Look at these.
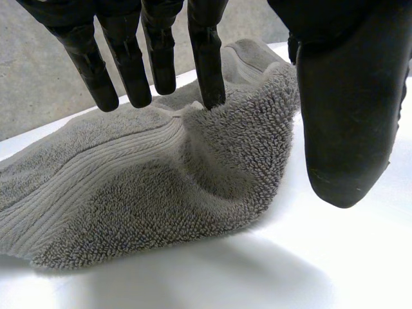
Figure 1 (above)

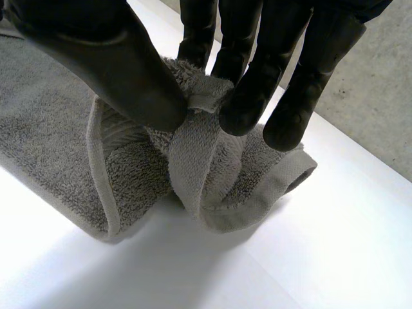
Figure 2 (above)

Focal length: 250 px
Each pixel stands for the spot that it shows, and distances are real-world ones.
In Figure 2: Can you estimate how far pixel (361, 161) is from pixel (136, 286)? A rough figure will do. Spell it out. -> twenty-one inches
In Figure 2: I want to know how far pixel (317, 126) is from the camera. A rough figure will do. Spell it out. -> twenty-three inches
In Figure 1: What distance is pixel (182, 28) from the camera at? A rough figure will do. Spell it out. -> thirty inches
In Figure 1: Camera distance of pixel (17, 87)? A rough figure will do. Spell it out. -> twenty-one inches
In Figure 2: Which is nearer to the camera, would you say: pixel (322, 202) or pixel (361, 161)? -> pixel (322, 202)
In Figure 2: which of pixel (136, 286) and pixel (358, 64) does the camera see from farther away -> pixel (358, 64)
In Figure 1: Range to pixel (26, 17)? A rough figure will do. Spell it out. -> twenty-one inches
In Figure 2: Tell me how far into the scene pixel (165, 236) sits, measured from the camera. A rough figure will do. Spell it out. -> seven inches
